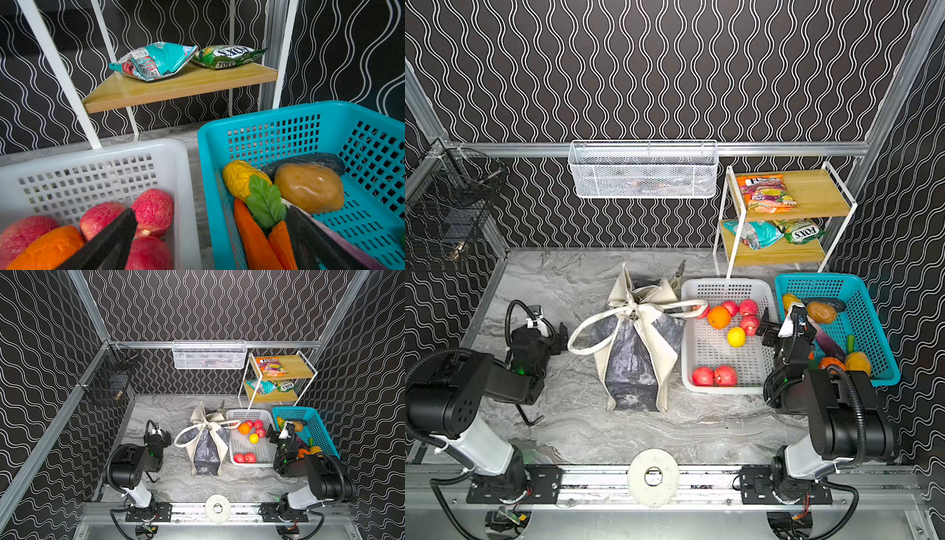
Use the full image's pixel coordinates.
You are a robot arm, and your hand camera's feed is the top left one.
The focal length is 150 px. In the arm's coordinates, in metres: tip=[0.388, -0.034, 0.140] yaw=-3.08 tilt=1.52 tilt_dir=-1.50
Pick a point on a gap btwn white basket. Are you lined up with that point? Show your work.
Gap btwn white basket: pixel (95, 152)
Where the gripper would land if lowered straight down: (213, 241)
Offset right in the picture ≈ -0.159 m
Offset up in the picture ≈ 0.111 m
Picture right, in the arm's axes = (cos(yaw), sin(yaw)) = (cos(-3.08), sin(-3.08)) = (-0.998, -0.062)
Picture up, in the arm's axes = (-sin(yaw), cos(yaw)) = (0.062, -0.998)
Move = offset right × picture right + offset up × picture up = -0.159 × (-0.998, -0.062) + 0.111 × (0.062, -0.998) = (0.166, -0.101) m
Target = tip + move = (0.388, -0.034) + (0.166, -0.101) = (0.554, -0.135) m
Length of the move = √(0.166² + (-0.101)²) = 0.194 m
Lined up (within 0.02 m)? 0.194 ≥ 0.02, so no
